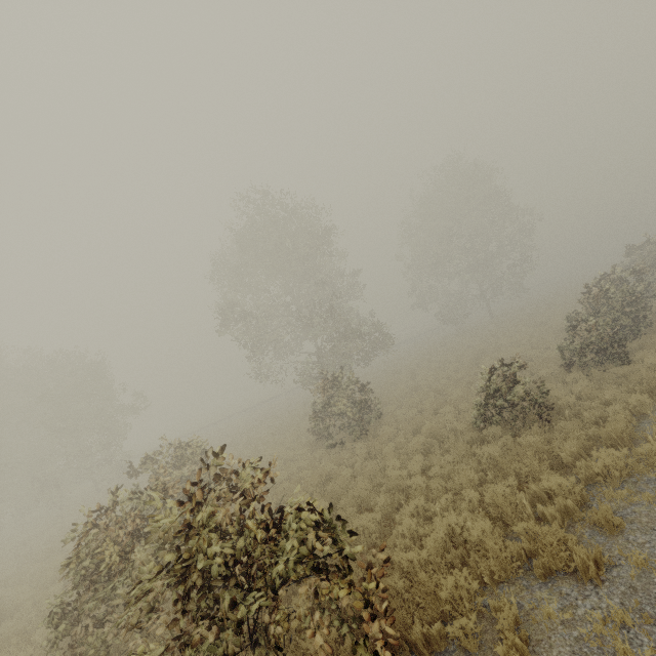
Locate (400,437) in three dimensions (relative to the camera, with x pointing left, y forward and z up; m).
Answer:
(-2.87, 13.02, -4.33)

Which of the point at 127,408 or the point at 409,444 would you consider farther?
the point at 127,408

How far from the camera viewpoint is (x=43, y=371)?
28609 millimetres

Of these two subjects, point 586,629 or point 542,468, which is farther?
point 542,468

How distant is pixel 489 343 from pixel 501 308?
2551 cm

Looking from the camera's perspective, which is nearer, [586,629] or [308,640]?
[586,629]

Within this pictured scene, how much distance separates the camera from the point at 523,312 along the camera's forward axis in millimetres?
34656

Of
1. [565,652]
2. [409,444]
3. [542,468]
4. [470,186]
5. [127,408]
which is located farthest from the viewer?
[470,186]

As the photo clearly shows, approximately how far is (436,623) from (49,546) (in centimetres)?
2148

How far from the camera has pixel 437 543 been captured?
6.22m

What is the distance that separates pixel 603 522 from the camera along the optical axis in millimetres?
5375

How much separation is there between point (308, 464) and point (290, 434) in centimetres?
598

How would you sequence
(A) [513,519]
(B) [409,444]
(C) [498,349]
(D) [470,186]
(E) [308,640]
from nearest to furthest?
(E) [308,640] < (A) [513,519] < (B) [409,444] < (C) [498,349] < (D) [470,186]

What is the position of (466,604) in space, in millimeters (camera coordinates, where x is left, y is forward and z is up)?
(-2001, 4727, -3981)

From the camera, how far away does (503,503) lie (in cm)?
641

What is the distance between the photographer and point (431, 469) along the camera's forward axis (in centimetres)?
958

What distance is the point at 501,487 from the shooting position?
7.20m

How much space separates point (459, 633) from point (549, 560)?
1930 mm

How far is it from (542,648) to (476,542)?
1778mm

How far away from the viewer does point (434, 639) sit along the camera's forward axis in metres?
4.73
